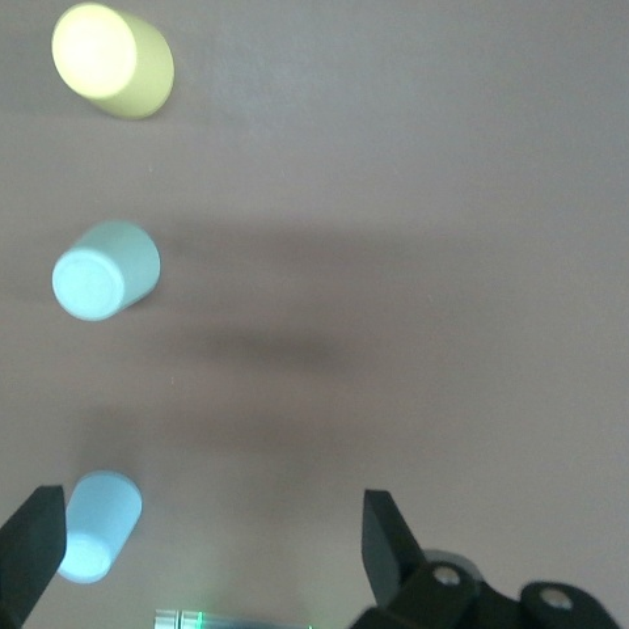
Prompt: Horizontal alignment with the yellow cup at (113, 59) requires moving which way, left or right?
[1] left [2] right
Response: [1] left

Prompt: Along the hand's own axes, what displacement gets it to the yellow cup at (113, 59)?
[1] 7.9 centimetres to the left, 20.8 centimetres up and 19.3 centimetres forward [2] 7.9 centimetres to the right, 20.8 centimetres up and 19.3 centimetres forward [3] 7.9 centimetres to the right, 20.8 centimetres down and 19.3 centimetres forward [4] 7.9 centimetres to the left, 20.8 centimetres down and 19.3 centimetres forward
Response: [1] 7.9 centimetres to the left, 20.8 centimetres up and 19.3 centimetres forward

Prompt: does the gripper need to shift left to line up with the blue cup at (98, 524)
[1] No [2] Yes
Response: [2] Yes

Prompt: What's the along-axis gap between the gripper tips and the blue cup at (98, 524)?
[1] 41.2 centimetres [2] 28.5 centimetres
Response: [2] 28.5 centimetres

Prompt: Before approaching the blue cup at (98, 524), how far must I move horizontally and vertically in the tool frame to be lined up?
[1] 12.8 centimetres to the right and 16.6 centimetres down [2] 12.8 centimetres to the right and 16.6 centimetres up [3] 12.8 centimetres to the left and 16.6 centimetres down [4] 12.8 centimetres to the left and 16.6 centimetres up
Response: [3] 12.8 centimetres to the left and 16.6 centimetres down

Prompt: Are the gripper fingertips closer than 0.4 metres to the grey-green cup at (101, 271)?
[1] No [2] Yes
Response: [2] Yes

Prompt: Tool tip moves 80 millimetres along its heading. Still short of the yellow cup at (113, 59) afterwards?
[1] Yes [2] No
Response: [1] Yes

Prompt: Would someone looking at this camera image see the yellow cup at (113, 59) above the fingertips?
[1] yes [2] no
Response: [1] yes

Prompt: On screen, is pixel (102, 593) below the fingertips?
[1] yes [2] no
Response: [1] yes

